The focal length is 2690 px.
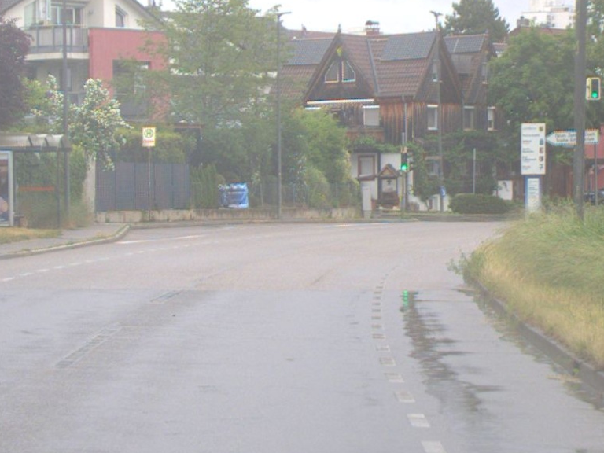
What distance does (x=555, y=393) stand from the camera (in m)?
20.0

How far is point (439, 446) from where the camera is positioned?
52.4 ft

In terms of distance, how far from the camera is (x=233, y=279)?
42.1 metres

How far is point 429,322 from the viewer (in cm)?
2981

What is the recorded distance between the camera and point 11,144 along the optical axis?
71.4 metres

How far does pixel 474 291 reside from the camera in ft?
128

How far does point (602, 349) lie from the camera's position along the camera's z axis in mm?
22181

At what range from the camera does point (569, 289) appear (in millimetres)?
30897
